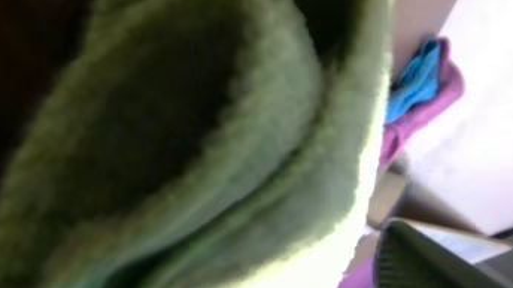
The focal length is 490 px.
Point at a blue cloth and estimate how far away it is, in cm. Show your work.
Location: (416, 87)
Edge pixels: (393, 122), (441, 51)
Span in pixels = √((441 - 393)² + (122 - 51)²) = 86 px
Physical span ≈ 11.3 cm
Distance = focal length · physical span / span in pixels = 490 · 11.3 / 86 = 64.4 cm
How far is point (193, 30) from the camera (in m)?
0.067
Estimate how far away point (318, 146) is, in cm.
7.0
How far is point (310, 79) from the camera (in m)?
0.069
